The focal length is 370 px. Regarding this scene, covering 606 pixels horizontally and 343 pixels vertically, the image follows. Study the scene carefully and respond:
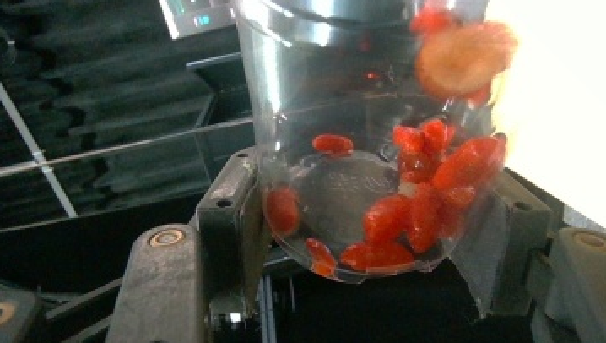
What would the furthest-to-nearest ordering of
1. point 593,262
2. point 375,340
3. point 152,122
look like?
point 152,122 → point 375,340 → point 593,262

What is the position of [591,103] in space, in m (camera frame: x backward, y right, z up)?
(-0.277, 0.230, 0.054)

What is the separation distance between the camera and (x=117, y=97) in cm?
199.5

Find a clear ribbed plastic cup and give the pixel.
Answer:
(362, 112)

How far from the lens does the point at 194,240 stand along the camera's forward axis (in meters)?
0.072

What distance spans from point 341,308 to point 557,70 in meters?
1.037

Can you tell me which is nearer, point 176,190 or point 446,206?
point 446,206

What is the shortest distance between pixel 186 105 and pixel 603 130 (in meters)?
1.961

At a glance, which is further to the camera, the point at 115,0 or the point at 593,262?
the point at 115,0

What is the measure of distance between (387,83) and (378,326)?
3.979 feet

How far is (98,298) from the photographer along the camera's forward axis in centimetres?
6.9

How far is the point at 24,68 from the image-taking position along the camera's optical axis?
1938 mm

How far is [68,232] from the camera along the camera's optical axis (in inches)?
54.75

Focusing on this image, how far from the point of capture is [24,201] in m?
2.248

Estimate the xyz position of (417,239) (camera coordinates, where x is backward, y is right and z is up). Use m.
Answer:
(-0.077, 0.025, -0.014)

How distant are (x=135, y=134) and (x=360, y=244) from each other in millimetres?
2225

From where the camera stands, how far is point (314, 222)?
0.264 ft

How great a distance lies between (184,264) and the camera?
65mm
